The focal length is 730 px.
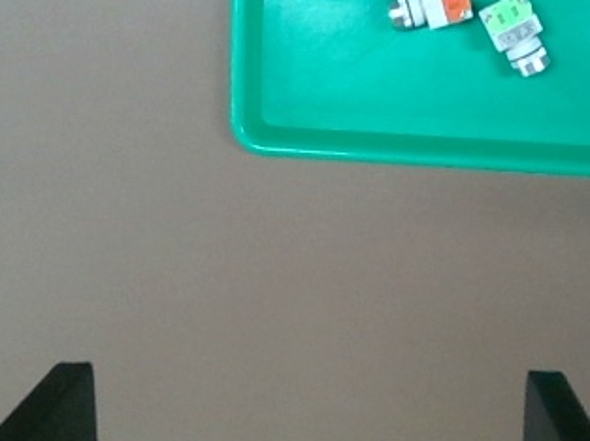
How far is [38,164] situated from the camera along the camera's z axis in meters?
0.662

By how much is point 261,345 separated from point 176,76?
0.829 feet

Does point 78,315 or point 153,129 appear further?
point 78,315

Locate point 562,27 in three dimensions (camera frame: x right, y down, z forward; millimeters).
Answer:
(212, -152, 550)

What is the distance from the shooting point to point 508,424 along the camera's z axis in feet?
2.191

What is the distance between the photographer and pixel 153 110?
62.9 centimetres

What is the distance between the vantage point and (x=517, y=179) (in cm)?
59.7

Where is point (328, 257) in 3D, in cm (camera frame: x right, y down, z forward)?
(3.1, 3.1, 64.5)

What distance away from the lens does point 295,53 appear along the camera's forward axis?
23.39 inches

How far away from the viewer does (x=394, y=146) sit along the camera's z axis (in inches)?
23.23

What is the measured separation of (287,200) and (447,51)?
0.186 meters

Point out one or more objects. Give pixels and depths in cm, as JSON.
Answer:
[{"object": "green tray", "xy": [457, 151], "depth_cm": 57.9}]

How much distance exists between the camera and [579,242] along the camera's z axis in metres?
0.604

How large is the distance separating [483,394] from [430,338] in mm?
72

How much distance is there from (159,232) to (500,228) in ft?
0.977

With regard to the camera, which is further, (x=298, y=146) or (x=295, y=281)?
(x=295, y=281)

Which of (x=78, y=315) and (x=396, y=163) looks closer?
(x=396, y=163)

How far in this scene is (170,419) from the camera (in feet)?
2.369
